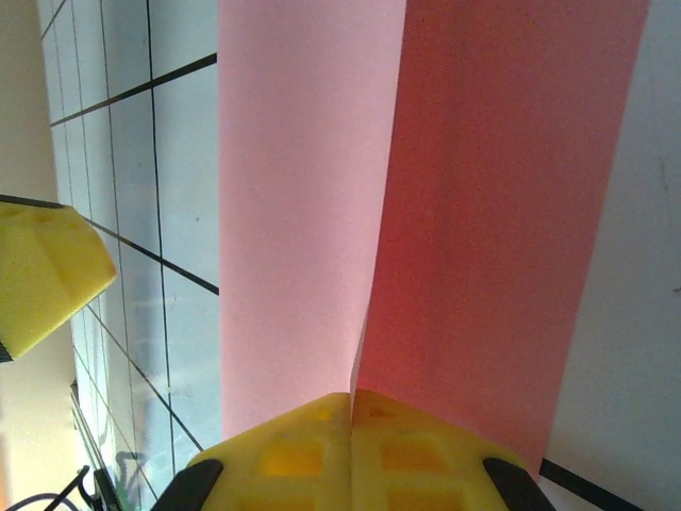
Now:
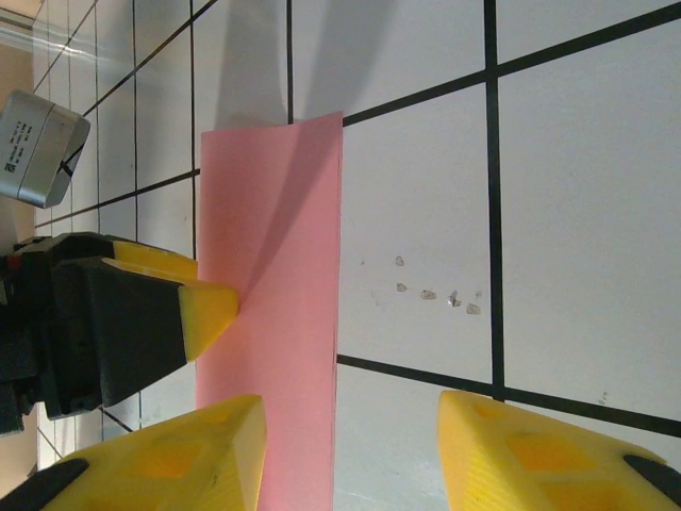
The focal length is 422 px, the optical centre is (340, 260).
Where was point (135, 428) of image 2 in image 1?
[164, 395]
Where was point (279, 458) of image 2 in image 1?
out of view
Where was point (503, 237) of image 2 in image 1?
out of view
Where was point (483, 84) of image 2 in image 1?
out of view
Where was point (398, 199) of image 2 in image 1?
out of view
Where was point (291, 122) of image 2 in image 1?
out of view
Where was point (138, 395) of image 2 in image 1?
[166, 359]
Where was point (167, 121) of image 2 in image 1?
out of view
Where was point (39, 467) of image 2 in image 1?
[78, 384]
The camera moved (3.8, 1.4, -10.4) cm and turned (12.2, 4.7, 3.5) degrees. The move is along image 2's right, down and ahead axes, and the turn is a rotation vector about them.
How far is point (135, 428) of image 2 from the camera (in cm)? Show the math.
In image 1: (164, 395)
Lens distortion: small
Without the rotation = (164, 395) rotated by (-12.2, -4.7, -3.5) degrees = (113, 525)
Disparity in y = 525 − 428 = 97 px
Pixels from centre = 525 − 260 = 265 px
Depth = (focal length × move down − pixels from centre × move ahead) / disparity = (422 × 1.4 − 265 × (-10.4)) / 97 = (590.8 − (-2756)) / 97 = 3346.8 / 97 = 34.5 cm
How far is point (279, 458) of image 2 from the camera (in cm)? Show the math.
In image 1: out of view, so can't triangulate
Estimated depth ≈ 21.1 cm
